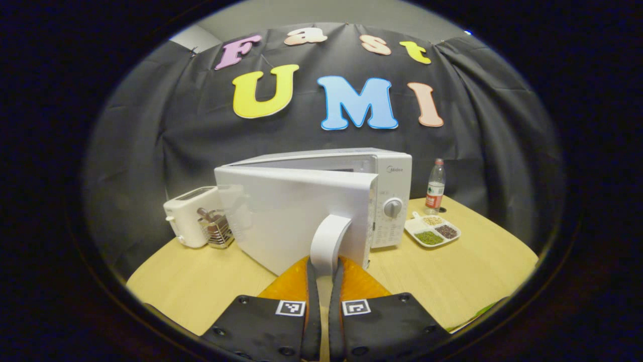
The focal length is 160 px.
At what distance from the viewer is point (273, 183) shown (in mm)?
172

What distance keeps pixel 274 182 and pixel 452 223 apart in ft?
1.910

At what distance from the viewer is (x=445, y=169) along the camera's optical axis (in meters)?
0.697

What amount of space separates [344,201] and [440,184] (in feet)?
1.752

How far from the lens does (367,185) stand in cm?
11.9

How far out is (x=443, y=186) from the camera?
47.5 centimetres

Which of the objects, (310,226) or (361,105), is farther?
(361,105)

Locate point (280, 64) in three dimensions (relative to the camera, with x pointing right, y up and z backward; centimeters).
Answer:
(-21.0, 67.9, -57.0)

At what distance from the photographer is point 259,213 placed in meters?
0.210

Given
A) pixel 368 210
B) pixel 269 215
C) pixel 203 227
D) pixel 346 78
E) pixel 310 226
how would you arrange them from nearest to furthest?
pixel 368 210
pixel 310 226
pixel 269 215
pixel 203 227
pixel 346 78

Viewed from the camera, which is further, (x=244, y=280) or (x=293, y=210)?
(x=244, y=280)

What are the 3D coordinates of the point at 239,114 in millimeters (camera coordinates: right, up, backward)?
(-382, 360, -604)

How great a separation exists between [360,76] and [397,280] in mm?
902

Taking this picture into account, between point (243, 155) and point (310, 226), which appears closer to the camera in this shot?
point (310, 226)

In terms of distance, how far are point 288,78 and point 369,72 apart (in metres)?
0.411

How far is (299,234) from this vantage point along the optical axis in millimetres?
170

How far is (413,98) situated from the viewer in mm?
634

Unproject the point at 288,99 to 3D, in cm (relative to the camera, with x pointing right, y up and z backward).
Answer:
(-15.1, 42.2, -61.4)

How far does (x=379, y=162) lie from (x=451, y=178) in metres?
0.755

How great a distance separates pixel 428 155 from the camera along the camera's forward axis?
2.254 feet

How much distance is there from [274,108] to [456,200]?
3.774 feet

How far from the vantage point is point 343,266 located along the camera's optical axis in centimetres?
11.3

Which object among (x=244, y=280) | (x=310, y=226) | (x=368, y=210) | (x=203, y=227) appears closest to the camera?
(x=368, y=210)
